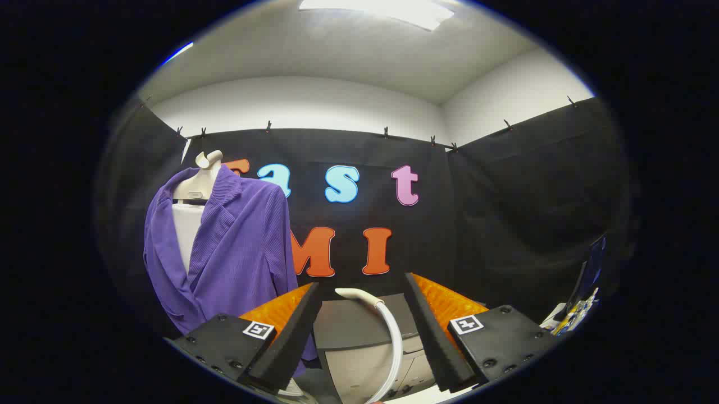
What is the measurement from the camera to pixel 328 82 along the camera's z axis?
4.626 feet

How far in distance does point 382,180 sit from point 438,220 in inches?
18.56

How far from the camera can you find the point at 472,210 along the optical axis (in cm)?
111.7

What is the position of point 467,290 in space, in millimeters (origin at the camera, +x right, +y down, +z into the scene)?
(718, 651, 1024)

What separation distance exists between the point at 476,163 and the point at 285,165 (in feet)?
4.196

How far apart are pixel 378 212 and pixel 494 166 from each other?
0.865m

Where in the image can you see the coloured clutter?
(581,302)

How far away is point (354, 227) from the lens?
1004 mm

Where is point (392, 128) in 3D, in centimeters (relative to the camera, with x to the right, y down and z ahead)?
(25.9, -84.8, 151.4)

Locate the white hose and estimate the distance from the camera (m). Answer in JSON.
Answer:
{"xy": [395, 343], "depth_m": 0.324}

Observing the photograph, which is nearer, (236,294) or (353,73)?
(236,294)

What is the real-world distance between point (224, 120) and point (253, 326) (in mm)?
1725

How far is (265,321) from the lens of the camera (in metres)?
0.078

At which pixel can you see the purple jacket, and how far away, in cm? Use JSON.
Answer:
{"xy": [241, 247], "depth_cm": 29.0}

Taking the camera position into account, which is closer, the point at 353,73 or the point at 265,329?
the point at 265,329

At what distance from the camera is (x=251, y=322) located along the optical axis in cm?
6.7

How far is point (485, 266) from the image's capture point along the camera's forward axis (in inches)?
37.77

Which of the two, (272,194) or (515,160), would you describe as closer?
(272,194)

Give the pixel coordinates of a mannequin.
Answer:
[198,187]

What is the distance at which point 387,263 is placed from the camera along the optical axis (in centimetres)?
101.3

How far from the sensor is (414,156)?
1189mm
